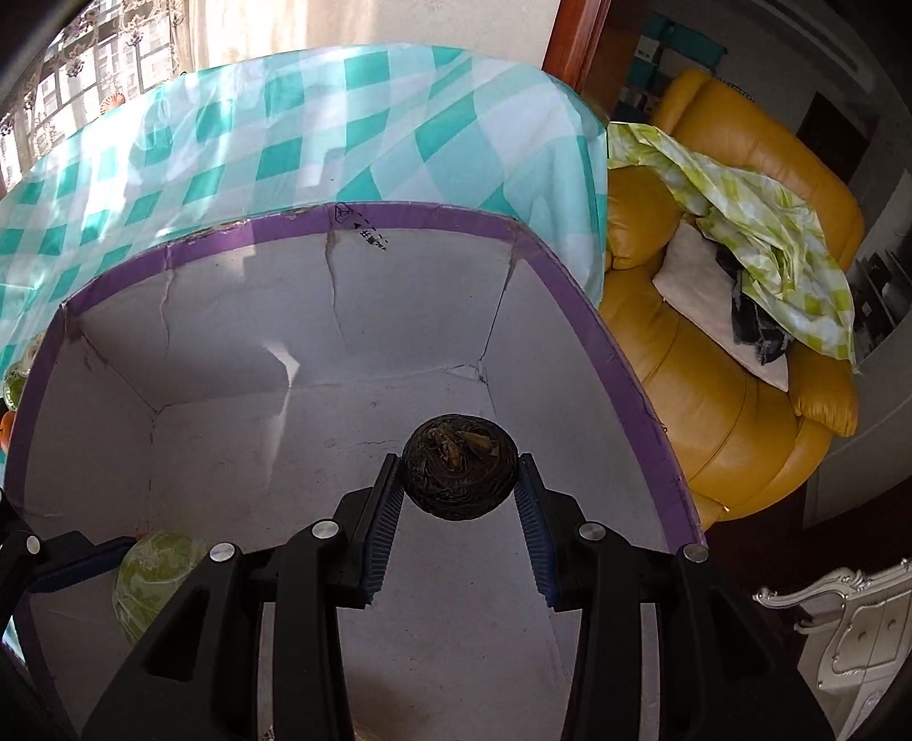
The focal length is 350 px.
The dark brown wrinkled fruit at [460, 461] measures 4 centimeters across.
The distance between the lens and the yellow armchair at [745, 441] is 53 centimeters.
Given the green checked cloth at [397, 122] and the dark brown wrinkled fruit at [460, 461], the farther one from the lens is the green checked cloth.
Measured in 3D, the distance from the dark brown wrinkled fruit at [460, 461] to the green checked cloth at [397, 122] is 33 centimeters.
